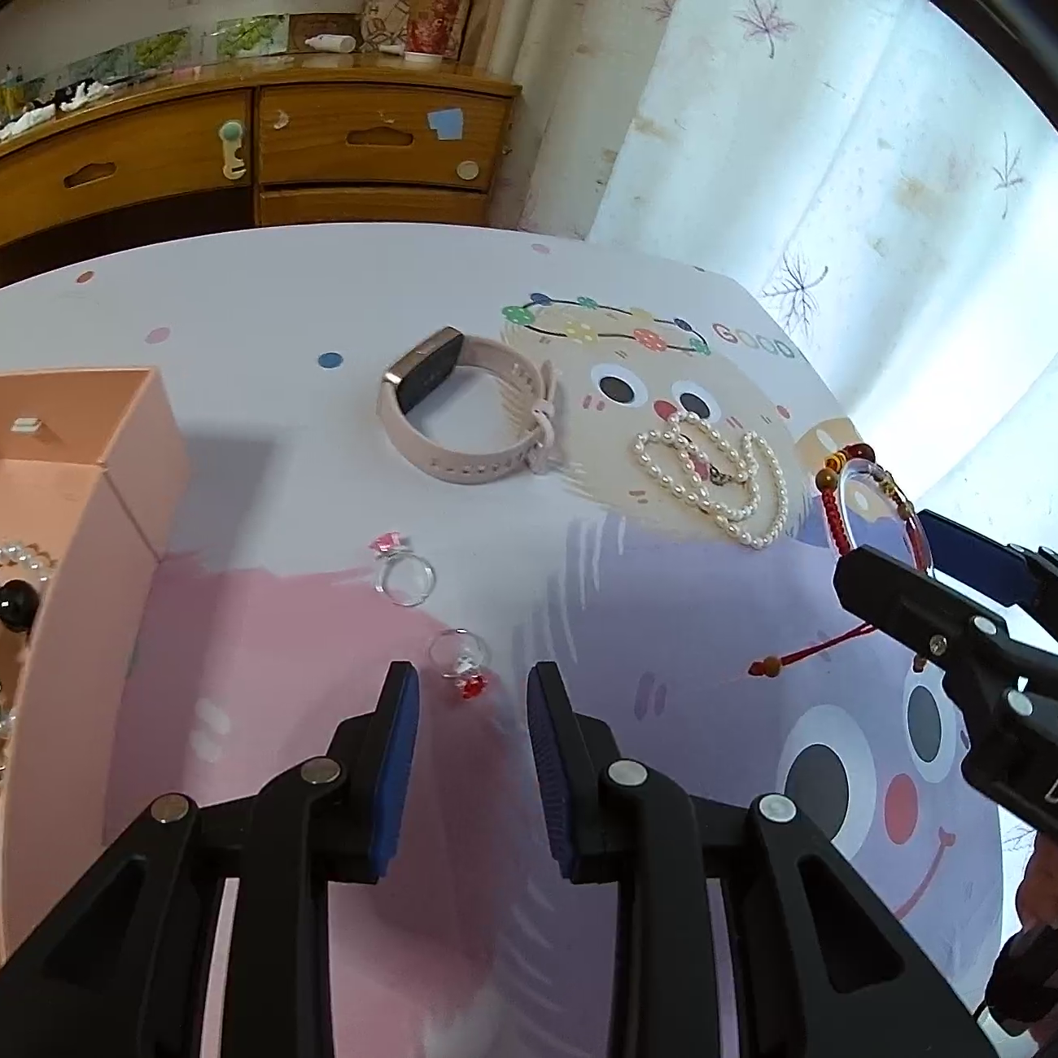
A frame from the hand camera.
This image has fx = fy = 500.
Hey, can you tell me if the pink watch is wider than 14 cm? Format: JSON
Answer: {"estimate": false}
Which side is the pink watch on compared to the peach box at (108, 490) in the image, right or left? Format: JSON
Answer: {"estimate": "right"}
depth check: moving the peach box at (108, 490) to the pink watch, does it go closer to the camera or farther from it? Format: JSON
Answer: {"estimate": "farther"}
